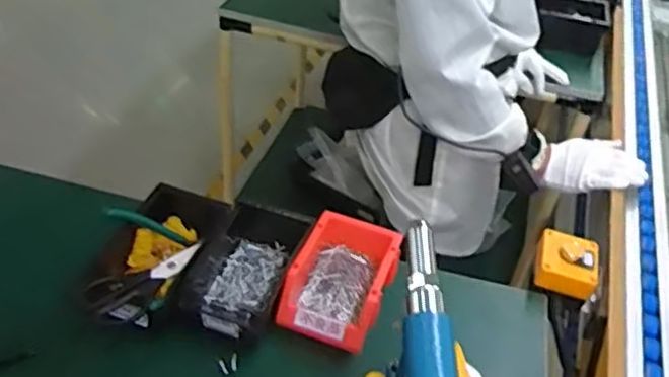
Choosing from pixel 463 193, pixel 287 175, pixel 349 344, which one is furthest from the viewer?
pixel 287 175

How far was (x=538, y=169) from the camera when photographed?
1.083 metres

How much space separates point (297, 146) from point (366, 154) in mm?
808

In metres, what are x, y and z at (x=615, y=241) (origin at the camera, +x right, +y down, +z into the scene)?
(0.421, 0.080, 0.987)

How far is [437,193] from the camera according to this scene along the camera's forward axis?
115.9 cm

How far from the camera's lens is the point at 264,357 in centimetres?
77.4

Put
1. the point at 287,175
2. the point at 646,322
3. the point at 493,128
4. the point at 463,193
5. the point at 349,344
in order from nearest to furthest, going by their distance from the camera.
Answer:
the point at 349,344 < the point at 646,322 < the point at 493,128 < the point at 463,193 < the point at 287,175

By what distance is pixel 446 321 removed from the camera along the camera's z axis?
0.506 m

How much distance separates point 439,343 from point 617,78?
3.469 feet

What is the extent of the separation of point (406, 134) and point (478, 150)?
0.153m

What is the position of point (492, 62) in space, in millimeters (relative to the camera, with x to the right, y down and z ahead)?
(272, -218, 1138)

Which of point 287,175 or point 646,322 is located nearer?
point 646,322

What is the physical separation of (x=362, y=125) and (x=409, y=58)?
242 mm

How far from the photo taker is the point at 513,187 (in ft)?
6.577

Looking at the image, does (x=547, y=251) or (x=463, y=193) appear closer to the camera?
(x=547, y=251)

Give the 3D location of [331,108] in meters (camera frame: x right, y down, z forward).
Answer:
(-0.005, -0.147, 1.213)

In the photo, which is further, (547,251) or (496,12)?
(496,12)

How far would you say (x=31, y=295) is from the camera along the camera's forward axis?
80.3cm

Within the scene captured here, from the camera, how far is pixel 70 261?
836mm

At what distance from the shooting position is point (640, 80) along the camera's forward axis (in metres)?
1.394

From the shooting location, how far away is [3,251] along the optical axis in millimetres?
853

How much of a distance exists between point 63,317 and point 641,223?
2.758ft

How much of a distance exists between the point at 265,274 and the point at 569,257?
411 millimetres
